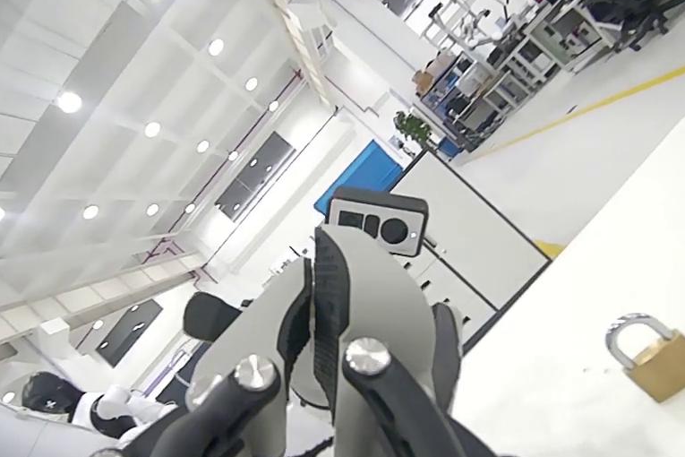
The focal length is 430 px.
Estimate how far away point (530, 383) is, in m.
0.411
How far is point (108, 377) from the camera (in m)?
6.530
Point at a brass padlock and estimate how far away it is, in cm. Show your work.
Position in the image: (673, 360)
Opposite edges: (630, 378), (675, 329)
Size in the image = sqrt((675 - 630)^2 + (378 - 329)^2) = 67 px
Physical size ≈ 4.2 cm
Depth = focal length * physical size / size in the image = 430 * 4.2 / 67 = 27.0 cm
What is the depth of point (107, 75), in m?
4.764
